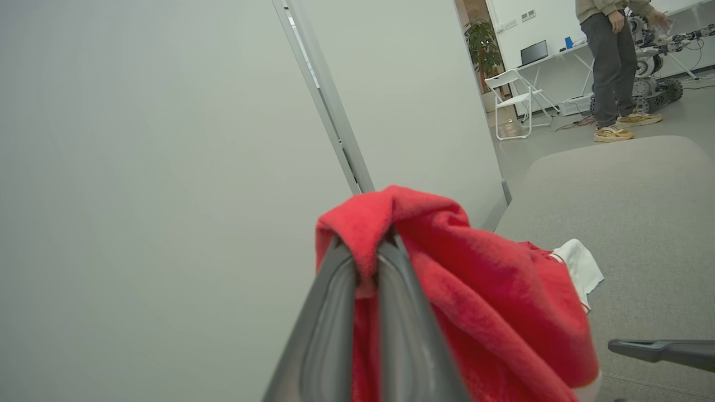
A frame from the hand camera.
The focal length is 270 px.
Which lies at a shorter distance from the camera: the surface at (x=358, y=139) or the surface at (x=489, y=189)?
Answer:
It's the surface at (x=358, y=139).
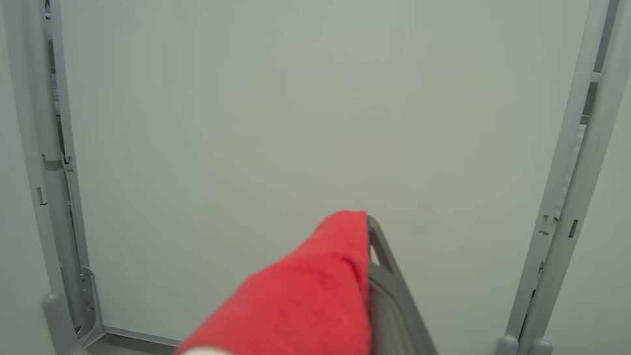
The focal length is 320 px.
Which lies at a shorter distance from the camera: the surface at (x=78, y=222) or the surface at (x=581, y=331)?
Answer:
It's the surface at (x=581, y=331).
